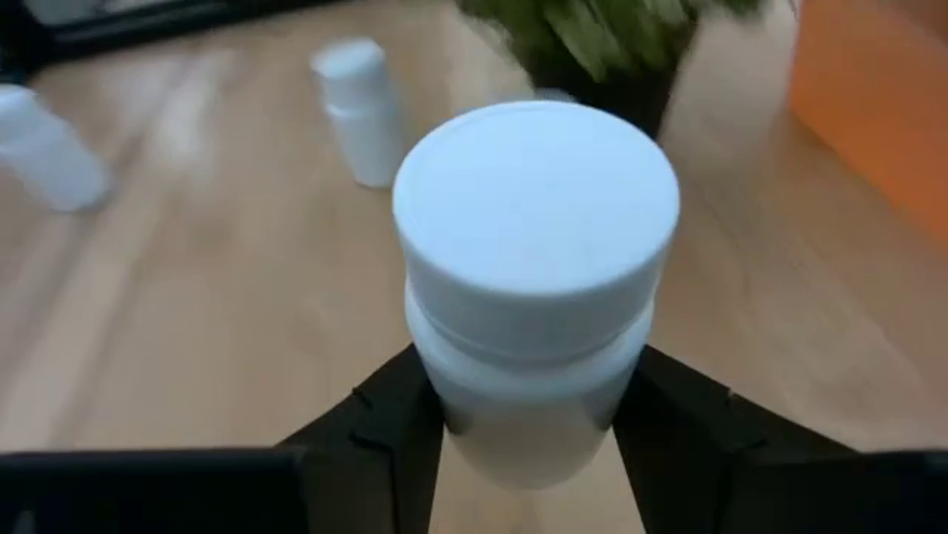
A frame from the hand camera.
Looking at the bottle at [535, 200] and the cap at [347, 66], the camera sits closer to the bottle.
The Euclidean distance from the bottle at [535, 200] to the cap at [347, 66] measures 213 mm.
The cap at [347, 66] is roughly 34 mm across.
